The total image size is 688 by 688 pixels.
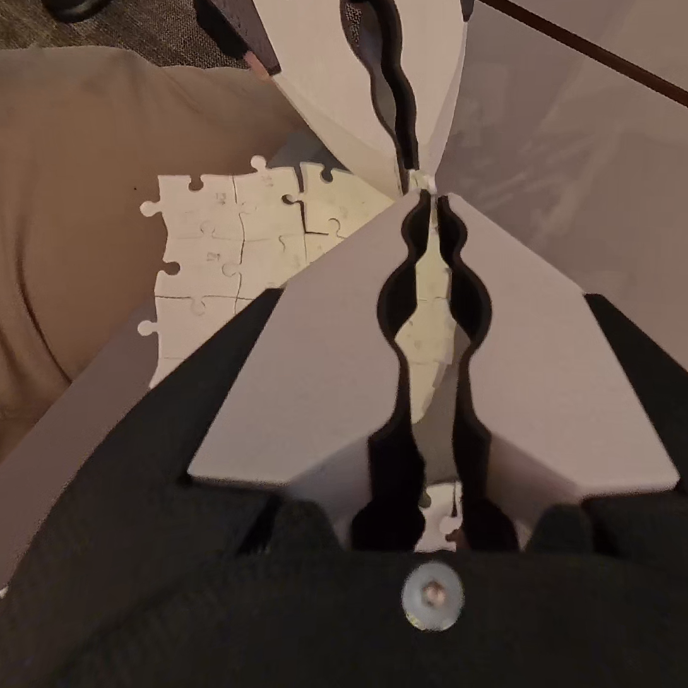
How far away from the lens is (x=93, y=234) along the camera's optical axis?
0.32 m

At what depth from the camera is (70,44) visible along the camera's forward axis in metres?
1.35

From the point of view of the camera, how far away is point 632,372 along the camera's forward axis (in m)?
0.07

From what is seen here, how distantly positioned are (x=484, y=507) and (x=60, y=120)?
309 mm

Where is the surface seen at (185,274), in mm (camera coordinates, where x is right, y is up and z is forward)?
(-60, 30, 214)

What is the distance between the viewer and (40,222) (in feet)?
1.04

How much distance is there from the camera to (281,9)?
0.421 ft

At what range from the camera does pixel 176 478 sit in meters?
0.07

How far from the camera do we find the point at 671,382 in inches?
2.86

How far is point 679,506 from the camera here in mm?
60

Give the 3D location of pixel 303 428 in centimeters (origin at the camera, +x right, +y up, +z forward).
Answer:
(-0.5, -1.1, 7.5)

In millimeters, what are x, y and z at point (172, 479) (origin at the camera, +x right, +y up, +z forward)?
(-20, -16, 73)

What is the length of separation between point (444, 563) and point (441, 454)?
0.14m

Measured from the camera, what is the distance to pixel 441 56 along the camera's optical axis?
0.14 metres

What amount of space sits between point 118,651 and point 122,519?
0.054 ft
